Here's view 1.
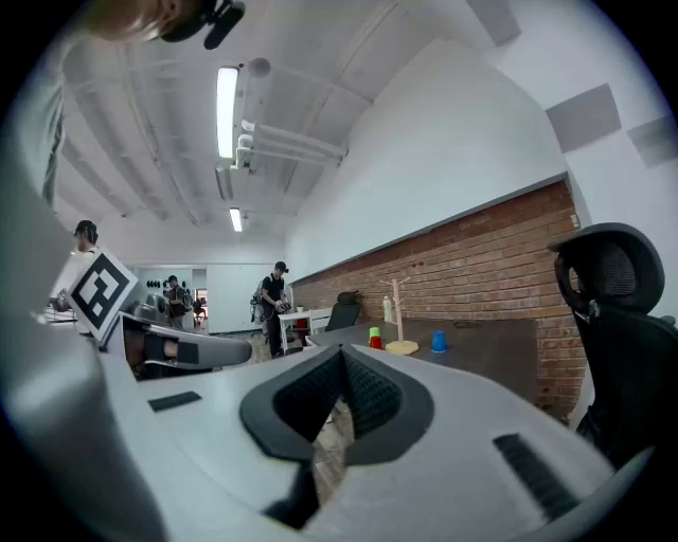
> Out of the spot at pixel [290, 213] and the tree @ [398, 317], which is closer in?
The nearer one is the tree @ [398, 317].
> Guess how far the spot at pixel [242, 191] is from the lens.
I'd estimate 2.30 m.
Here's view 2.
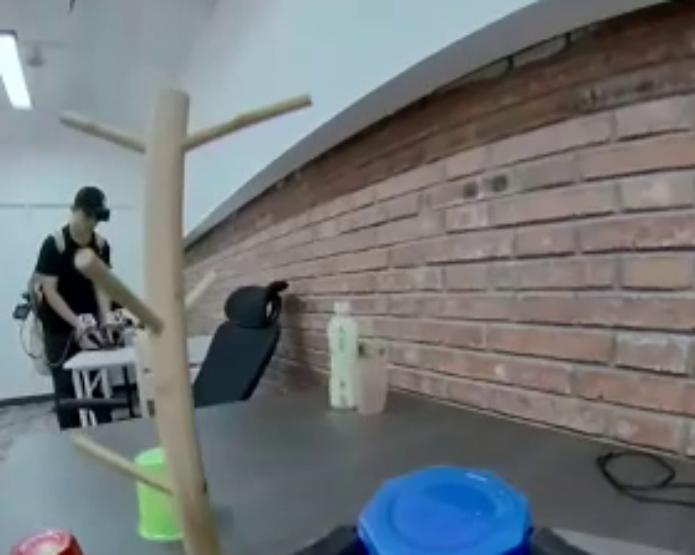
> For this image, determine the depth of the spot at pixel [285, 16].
It's roughly 1.30 m from the lens.
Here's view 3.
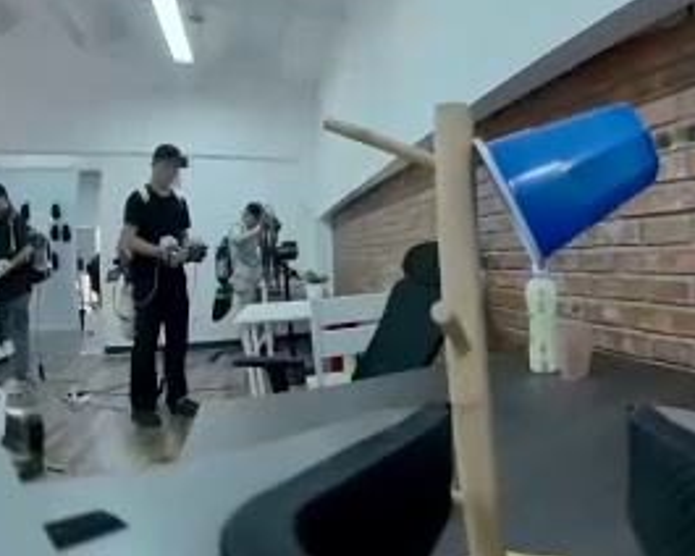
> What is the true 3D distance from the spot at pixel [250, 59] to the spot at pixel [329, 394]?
About 4.68 m, straight-line.
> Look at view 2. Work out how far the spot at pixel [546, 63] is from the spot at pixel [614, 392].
Approximately 0.59 m.
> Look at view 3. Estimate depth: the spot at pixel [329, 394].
I'd estimate 0.82 m.
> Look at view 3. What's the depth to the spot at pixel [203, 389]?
Estimated at 3.58 m.
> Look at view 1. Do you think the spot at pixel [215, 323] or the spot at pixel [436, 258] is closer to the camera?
The spot at pixel [436, 258] is closer.
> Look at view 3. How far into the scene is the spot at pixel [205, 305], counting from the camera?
It's roughly 4.92 m from the lens.
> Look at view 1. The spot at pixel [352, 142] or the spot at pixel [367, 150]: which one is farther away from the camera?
the spot at pixel [352, 142]
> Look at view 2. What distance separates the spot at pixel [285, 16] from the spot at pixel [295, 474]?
Roughly 1.48 m.
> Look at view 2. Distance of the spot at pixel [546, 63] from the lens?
It's about 0.59 m away.
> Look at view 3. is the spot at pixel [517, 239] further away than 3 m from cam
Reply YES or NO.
NO
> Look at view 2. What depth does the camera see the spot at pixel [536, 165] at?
It's about 0.61 m away.
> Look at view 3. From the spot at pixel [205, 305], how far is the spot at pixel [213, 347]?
Estimated: 0.48 m.
